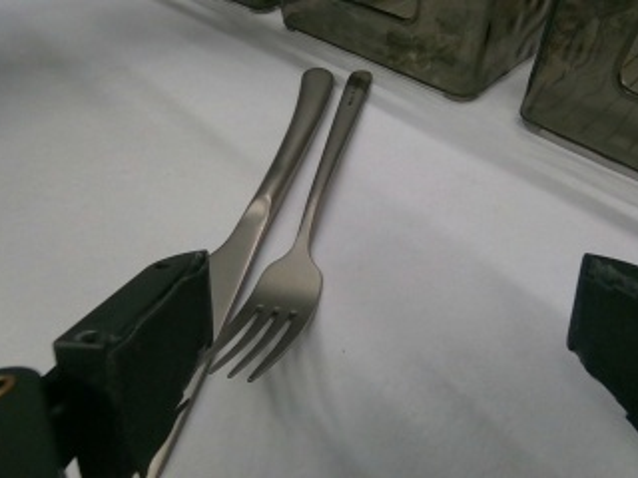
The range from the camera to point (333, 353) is 13.6 centimeters.
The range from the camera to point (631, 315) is 7.4 centimeters.
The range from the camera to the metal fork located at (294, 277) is 15.5 centimeters.
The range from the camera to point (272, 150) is 20.5 centimeters.
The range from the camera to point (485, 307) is 13.9 centimeters.
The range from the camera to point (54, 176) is 21.0 centimeters.
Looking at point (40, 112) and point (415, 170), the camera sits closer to point (415, 170).
